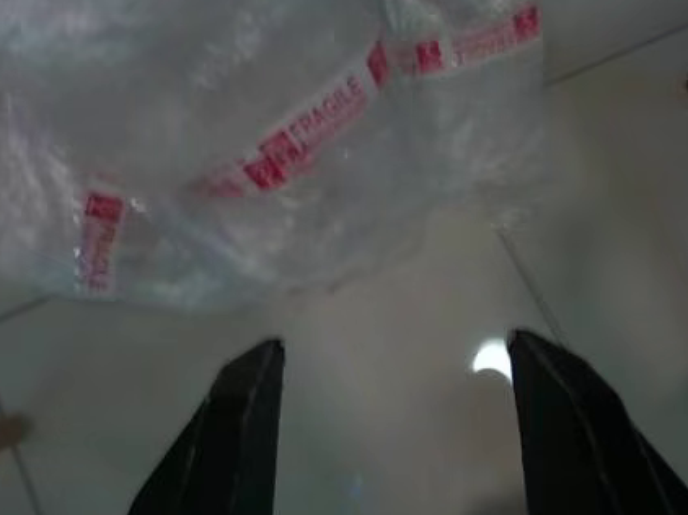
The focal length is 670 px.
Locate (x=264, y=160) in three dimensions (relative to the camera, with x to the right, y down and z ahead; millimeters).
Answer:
(-65, -80, 561)

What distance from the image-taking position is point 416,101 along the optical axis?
0.738 metres

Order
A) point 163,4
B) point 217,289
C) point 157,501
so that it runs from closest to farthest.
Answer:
point 157,501, point 163,4, point 217,289

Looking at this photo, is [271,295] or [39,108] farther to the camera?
[271,295]

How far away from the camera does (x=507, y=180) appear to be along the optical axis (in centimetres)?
75.9

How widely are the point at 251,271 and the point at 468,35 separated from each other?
1.161 feet

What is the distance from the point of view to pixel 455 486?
0.679 metres

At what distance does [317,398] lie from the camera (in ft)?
2.253

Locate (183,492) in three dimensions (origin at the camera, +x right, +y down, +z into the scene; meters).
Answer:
(-0.018, 0.027, 0.075)

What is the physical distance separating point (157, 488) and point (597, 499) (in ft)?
0.166

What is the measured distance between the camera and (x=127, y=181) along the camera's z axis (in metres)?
0.535

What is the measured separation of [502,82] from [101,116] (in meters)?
0.448

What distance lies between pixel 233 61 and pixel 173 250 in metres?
0.232

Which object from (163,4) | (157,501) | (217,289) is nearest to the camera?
(157,501)

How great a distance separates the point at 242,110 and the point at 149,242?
203 millimetres

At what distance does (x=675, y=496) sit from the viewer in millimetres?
74

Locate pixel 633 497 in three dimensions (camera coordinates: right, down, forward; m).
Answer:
(0.032, 0.027, 0.074)

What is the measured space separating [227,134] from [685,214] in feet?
1.913

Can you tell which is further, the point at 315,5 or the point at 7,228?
the point at 7,228

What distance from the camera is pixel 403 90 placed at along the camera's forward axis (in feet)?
2.203

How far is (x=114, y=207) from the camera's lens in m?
0.650

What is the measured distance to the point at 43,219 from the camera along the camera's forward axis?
66.7 cm

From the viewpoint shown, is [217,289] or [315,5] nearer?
[315,5]
